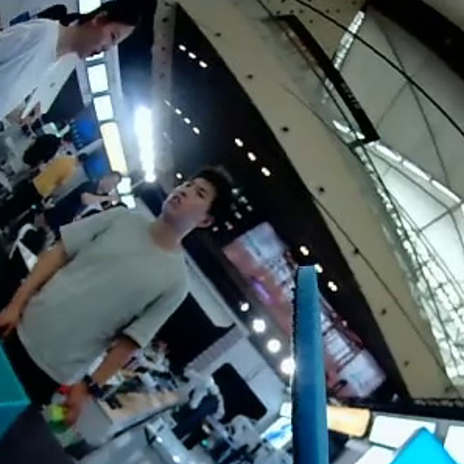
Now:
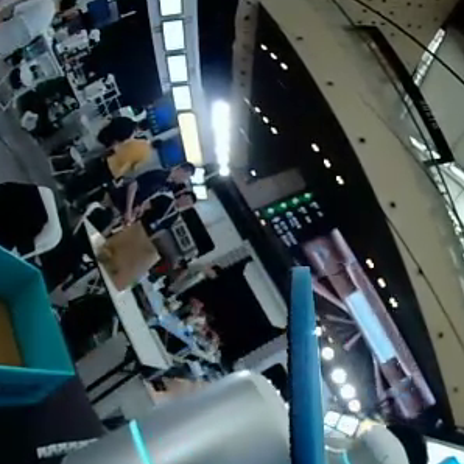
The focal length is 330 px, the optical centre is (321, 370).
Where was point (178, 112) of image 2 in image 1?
[100, 123]
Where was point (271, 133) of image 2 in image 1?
[194, 133]
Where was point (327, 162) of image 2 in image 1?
[252, 155]
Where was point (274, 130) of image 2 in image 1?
[197, 129]
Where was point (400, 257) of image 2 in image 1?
[335, 240]
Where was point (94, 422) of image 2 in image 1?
[59, 452]
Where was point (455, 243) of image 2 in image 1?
[387, 220]
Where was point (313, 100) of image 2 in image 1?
[235, 94]
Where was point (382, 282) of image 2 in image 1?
[319, 268]
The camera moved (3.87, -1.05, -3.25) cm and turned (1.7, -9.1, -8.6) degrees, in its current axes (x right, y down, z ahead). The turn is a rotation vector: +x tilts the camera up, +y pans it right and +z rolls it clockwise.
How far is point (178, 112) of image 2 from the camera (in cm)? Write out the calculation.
Same point in image 1: (100, 123)
Lens distortion: too large to triangulate
Depth by eye ≈ 442.2 cm
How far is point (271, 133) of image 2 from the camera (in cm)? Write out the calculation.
Same point in image 1: (194, 133)
Lens distortion: too large to triangulate
Depth by eye ≈ 562.3 cm
